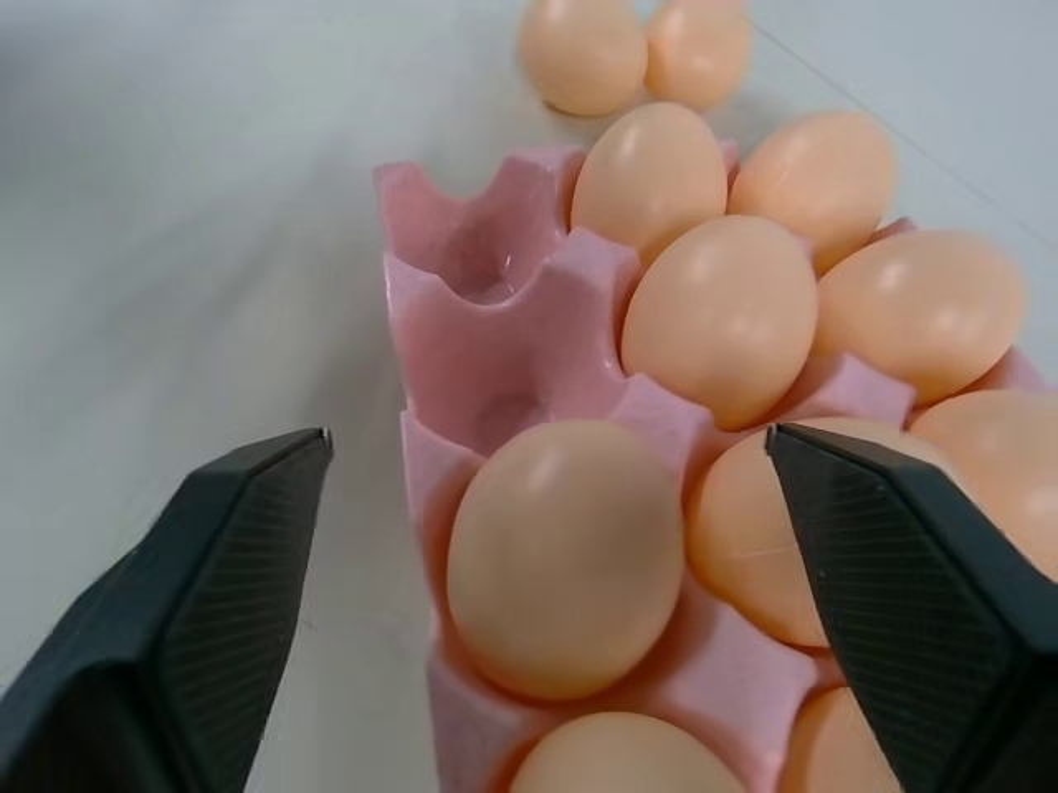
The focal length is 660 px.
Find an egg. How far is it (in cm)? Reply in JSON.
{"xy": [567, 532], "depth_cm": 9.2}
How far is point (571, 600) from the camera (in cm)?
9.0
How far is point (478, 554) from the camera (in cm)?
9.5
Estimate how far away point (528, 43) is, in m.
0.182
